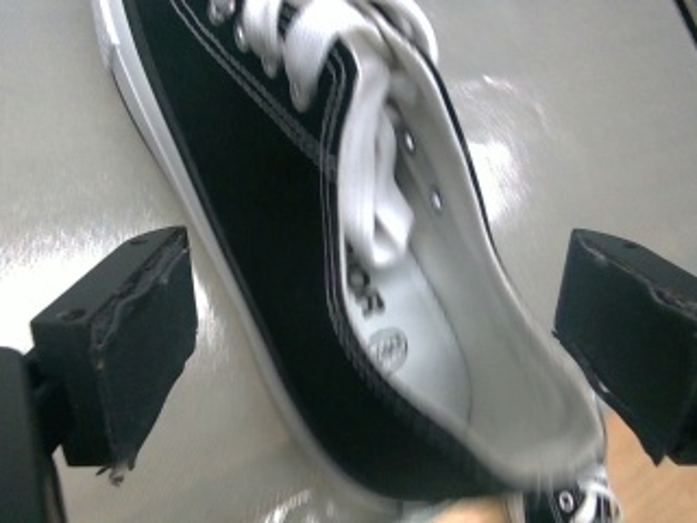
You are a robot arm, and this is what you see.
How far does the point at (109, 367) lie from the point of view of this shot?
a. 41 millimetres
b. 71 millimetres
b. 71 millimetres
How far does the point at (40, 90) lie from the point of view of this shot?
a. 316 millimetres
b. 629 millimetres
a. 316 millimetres
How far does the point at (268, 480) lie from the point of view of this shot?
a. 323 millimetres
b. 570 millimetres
a. 323 millimetres
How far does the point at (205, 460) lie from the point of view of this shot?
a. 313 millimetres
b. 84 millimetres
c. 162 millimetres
a. 313 millimetres
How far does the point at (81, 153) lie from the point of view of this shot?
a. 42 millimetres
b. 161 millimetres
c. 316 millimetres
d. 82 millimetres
c. 316 millimetres
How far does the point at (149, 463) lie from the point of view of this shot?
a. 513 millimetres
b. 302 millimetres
b. 302 millimetres
